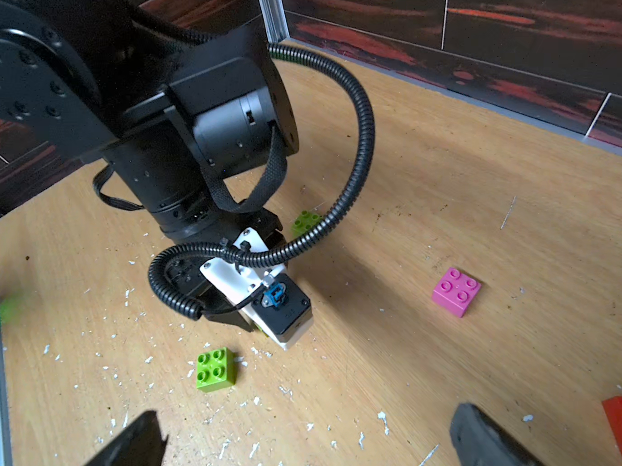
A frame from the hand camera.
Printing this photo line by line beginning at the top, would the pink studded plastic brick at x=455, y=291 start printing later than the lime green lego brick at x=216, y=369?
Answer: No.
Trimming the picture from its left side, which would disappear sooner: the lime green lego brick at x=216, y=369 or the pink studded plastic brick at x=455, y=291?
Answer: The lime green lego brick.
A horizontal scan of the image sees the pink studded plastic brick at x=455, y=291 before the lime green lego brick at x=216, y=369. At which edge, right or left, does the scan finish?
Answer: Left.
